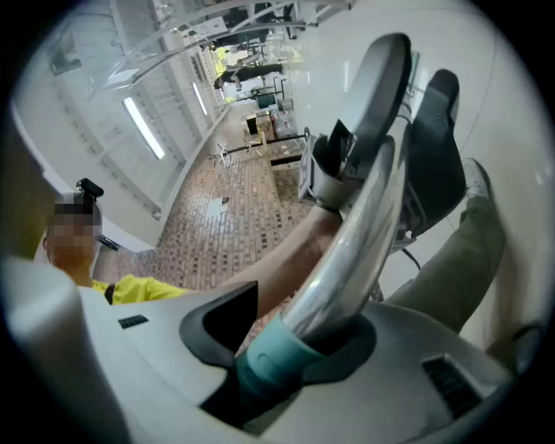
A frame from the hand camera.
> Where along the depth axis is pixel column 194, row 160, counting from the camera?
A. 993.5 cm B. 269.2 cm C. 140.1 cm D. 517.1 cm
B
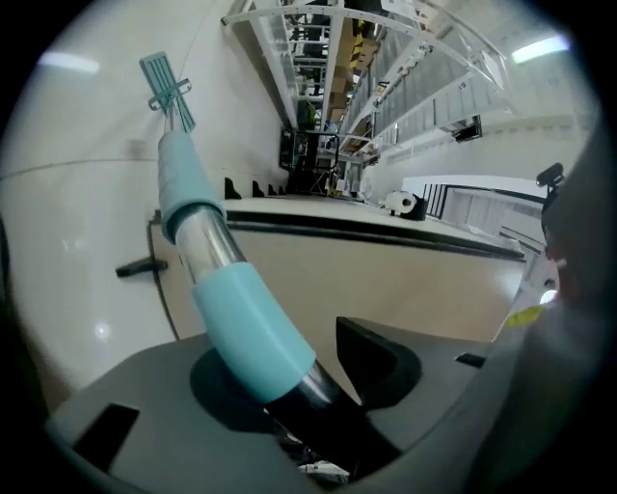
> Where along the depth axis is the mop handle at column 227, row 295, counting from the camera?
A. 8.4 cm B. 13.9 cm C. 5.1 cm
C
